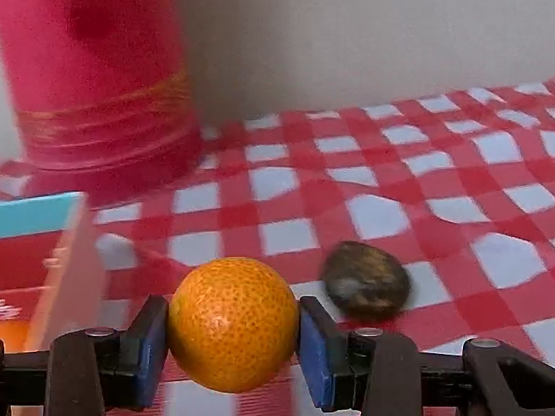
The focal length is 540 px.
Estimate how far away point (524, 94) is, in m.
0.457
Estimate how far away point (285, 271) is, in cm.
28.2
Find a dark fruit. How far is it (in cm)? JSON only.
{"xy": [366, 281], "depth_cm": 23.0}
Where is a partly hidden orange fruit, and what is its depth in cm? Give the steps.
Pixel: (235, 317)
Edge pixels: (233, 257), (233, 392)
Size in pixels = 392 - 257 = 135 px
Actual size ≈ 3.3 cm
Depth = focal length * actual size / size in pixels = 540 * 3.3 / 135 = 13.2 cm
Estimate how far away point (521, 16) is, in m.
0.473
